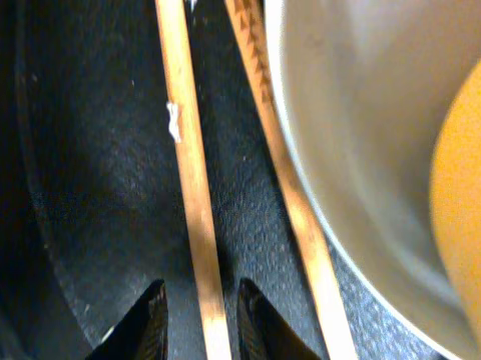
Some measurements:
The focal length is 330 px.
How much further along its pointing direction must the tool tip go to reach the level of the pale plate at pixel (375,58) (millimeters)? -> approximately 7 millimeters
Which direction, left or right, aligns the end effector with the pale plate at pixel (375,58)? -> right
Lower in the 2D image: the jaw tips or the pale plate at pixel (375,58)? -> the jaw tips
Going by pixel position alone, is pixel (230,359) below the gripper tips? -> yes
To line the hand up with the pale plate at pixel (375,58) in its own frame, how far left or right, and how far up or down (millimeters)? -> right: 40 millimeters / up: 65 millimeters
